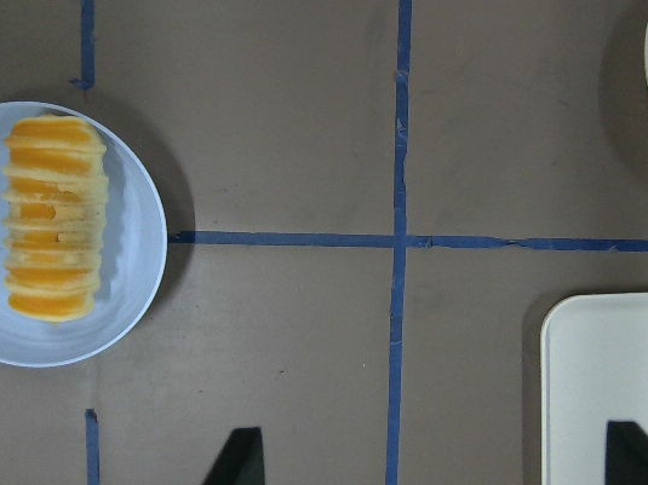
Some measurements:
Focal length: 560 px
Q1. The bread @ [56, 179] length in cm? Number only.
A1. 14.9

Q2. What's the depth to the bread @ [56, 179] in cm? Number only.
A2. 39.6

